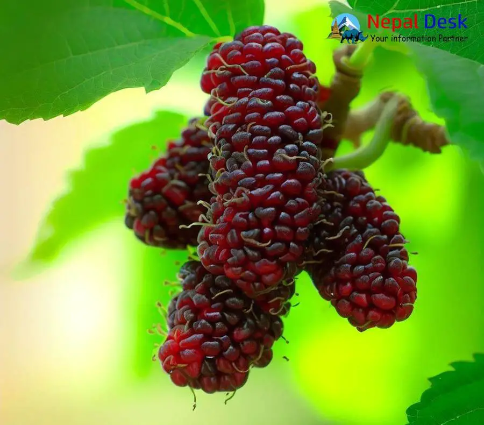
**Question:** Work out whether the green stem located at x=375, y=144 or the mulberry cluster located at x=263, y=217 is the more distant one.
1. the green stem
2. the mulberry cluster
**Answer:** 1

**Question:** Is the mulberry fruit located at x=260, y=159 more than 20 cm from where the picture was taken?
1. No
2. Yes
**Answer:** 1

**Question:** What distance separates the spot at x=25, y=48 from the camera?
1. 18.0 cm
2. 51.6 cm
3. 10.6 cm
4. 30.5 cm
**Answer:** 3

**Question:** Tell me the distance between the spot at x=25, y=48 and the spot at x=327, y=274.
1. 1.2 cm
2. 4.7 cm
3. 2.4 cm
**Answer:** 2

**Question:** I want to know how far the mulberry cluster located at x=263, y=217 is from the mulberry fruit located at x=260, y=159.
**Answer:** 0.7 cm

